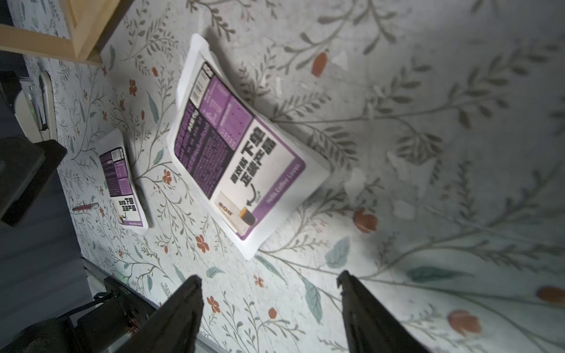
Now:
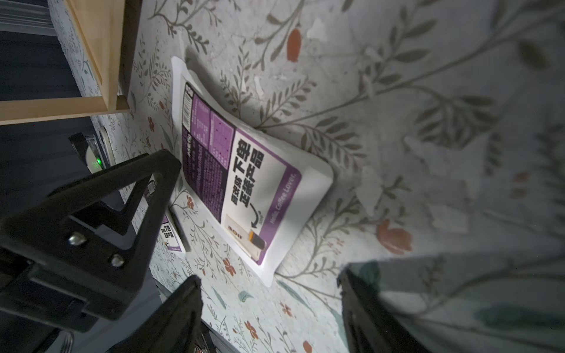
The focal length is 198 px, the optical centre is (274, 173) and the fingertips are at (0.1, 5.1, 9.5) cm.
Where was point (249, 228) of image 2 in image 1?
[243, 206]
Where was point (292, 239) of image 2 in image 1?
[282, 219]
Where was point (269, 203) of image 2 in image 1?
[271, 185]
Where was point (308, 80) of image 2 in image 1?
[325, 94]
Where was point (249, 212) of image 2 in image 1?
[247, 191]
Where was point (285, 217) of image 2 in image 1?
[281, 199]
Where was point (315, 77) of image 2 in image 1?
[331, 93]
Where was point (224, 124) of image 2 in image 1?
[242, 110]
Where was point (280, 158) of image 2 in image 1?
[291, 149]
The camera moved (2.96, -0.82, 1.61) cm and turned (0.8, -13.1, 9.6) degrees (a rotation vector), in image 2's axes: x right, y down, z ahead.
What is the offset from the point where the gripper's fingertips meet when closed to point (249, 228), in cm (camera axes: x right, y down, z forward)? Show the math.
In image 1: (243, 206)
Lens distortion: small
Corrected for the turn = (243, 206) rotated by (-0.8, 13.1, -9.6) degrees = (294, 210)
Parallax in x = 294 − 249 = 45 px
Pixels from centre = 294 − 274 = 20 px
Depth = (focal length × move right − pixels from centre × move ahead) / parallax = (198 × 2.96 − 20 × 1.61) / 45 = (586.08 − 32.2) / 45 = 553.88 / 45 = 12.3 cm
Right of the camera ≈ -1.5 cm
Down from the camera ≈ 3.2 cm
Offset = (right, down, depth) − fingertips = (-1.5, 3.2, 12.3) − (0.1, 5.1, 9.5) = (-1.6, -1.9, 2.8) cm
Between the fingers? no
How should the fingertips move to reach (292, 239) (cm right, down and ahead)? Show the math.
In image 1: (282, 219)
Lens distortion: small
Corrected for the turn = (282, 219) rotated by (-0.8, 13.1, -9.6) degrees = (337, 218)
Parallax in x = 337 − 292 = 45 px
Pixels from centre = 337 − 274 = 63 px
Depth = (focal length × move right − pixels from centre × move ahead) / parallax = (198 × 2.96 − 63 × 1.61) / 45 = (586.08 − 101.43) / 45 = 484.65 / 45 = 10.8 cm
Right of the camera ≈ 1.0 cm
Down from the camera ≈ 3.4 cm
Offset = (right, down, depth) − fingertips = (1.0, 3.4, 10.8) − (0.1, 5.1, 9.5) = (0.9, -1.7, 1.3) cm
Between the fingers? no
